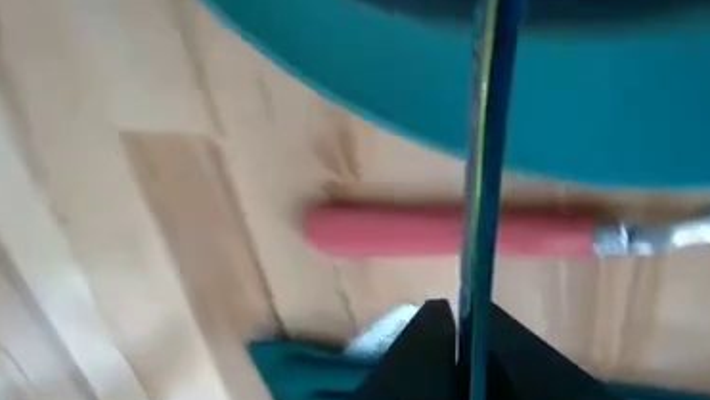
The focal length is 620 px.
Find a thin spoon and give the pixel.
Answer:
(488, 163)

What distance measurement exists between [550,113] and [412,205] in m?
0.070

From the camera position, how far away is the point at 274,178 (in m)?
0.217

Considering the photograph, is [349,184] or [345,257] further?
[345,257]

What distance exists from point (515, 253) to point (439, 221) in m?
0.027

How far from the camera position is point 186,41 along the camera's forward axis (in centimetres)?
19.5

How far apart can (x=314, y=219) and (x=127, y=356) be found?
162mm

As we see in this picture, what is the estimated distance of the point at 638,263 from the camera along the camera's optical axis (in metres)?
0.190

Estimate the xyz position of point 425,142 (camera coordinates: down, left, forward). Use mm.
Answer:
(-14, -17, 147)

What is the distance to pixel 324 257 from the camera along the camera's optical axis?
0.762 feet

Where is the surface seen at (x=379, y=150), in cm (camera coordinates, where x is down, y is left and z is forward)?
(-1.5, -0.8, 19.6)

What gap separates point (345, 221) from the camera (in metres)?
0.211

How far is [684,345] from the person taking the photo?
8.01 inches

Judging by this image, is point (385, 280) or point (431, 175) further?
point (385, 280)

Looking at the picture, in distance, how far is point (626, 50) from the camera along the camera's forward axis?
5.58 inches

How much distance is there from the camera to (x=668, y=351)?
20.8cm

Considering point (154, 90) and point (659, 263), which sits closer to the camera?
point (659, 263)

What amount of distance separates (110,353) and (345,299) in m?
0.150
